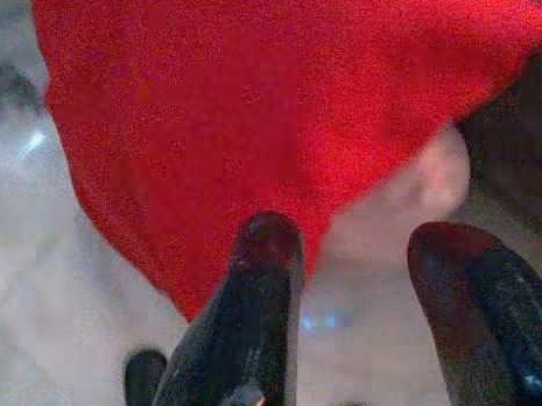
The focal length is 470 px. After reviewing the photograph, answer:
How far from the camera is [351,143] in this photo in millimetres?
266

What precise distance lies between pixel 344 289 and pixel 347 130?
1.399 ft

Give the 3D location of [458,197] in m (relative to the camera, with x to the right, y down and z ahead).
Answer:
(0.147, -0.005, 0.360)

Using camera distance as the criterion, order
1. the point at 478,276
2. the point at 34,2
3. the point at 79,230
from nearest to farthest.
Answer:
the point at 478,276 < the point at 34,2 < the point at 79,230

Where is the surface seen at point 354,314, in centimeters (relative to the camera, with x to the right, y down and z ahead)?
(11.6, 15.5, 64.6)

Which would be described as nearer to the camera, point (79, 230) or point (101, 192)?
point (101, 192)

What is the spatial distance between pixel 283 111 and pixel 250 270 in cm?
20.4

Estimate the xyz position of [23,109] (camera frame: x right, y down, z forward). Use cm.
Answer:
(-39.7, -15.0, 77.7)

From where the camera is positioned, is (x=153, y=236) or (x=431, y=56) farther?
(x=153, y=236)

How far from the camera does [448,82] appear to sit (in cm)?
24.3

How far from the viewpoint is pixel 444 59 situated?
237 mm

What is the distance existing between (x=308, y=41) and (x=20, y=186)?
0.659 meters

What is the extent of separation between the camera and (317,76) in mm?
248

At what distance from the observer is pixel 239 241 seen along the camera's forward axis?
8.8 centimetres

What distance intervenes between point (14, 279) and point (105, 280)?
14.8 centimetres

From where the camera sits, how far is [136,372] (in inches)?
25.60

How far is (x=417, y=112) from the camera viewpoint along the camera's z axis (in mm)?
252

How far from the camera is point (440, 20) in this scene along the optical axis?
0.753ft

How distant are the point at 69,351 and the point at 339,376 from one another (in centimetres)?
39.4

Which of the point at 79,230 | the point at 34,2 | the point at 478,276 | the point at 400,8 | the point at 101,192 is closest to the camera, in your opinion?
the point at 478,276

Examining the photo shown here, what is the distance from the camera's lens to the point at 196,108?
1.004 ft

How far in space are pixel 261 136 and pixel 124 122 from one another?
0.135m

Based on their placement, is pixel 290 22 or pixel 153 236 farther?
pixel 153 236
